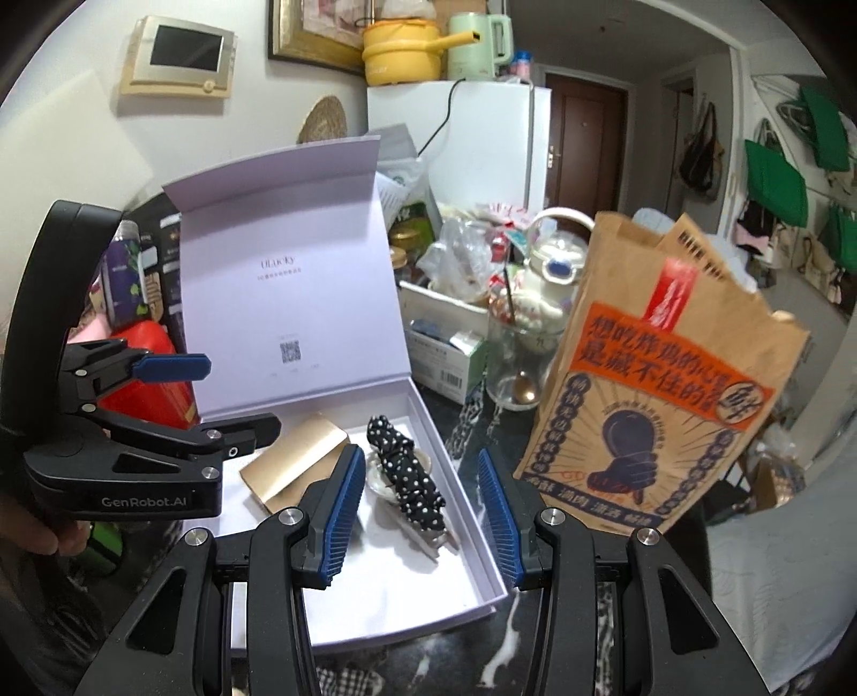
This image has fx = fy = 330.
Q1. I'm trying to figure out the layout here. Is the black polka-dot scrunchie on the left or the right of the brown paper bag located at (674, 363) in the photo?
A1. left

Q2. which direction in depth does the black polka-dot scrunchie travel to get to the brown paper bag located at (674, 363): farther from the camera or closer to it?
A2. closer

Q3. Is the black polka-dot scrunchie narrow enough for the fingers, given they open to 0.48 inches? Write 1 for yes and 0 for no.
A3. 0

